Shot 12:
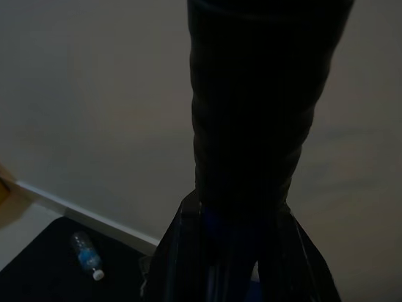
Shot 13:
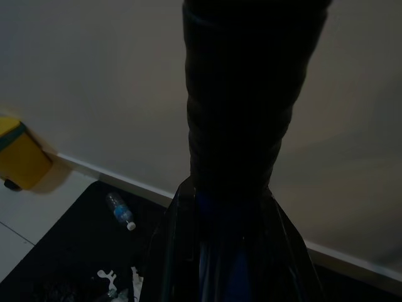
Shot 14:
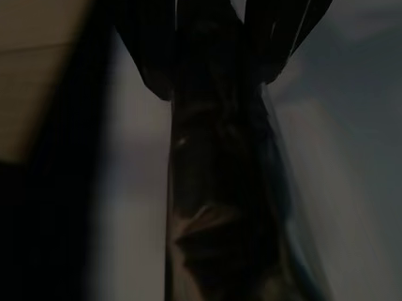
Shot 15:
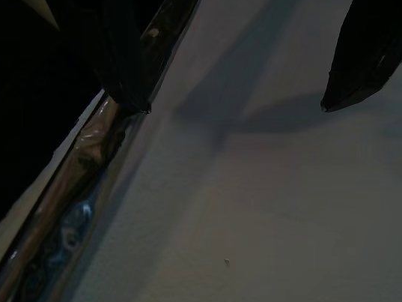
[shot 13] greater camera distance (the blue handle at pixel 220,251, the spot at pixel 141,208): spot at pixel 141,208
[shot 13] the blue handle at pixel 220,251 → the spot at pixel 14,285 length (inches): 44.8
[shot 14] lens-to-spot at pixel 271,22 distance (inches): 2.9
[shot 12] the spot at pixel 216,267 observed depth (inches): 3.2
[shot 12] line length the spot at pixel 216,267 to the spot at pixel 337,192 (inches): 15.9
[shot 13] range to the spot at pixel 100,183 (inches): 45.1
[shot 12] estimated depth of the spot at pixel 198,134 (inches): 2.7
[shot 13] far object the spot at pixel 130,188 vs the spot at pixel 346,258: spot at pixel 130,188
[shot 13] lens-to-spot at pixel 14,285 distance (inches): 35.1
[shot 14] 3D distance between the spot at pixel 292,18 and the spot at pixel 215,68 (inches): 0.7
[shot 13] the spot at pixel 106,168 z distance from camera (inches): 40.9
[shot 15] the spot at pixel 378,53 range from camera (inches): 2.9
